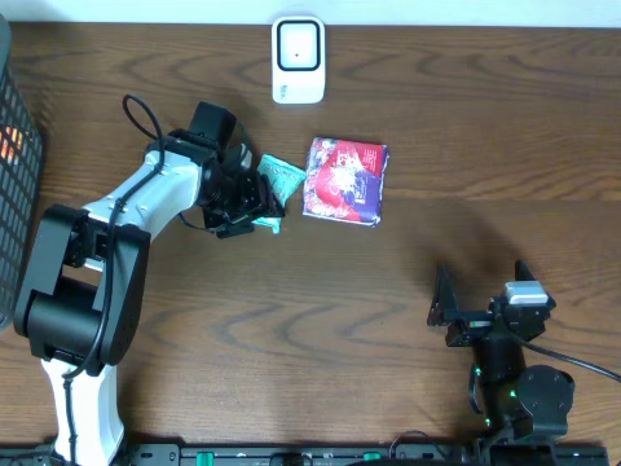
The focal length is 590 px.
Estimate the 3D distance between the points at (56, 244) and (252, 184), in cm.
37.9
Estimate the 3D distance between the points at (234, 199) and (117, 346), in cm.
34.3
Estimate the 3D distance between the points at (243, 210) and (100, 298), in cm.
36.1
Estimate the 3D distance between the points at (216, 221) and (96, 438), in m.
0.344
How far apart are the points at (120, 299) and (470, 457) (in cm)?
46.9
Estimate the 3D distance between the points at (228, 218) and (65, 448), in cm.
36.2
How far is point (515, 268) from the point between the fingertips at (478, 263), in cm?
4.9
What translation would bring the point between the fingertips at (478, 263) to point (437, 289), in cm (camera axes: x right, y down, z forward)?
-5.4, 3.3, -0.6
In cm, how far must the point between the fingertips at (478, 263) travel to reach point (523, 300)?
7.4
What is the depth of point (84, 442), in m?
0.621
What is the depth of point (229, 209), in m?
0.817
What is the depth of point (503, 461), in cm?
63.5
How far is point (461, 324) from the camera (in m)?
0.696
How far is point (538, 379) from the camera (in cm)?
60.1
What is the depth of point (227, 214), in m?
0.825
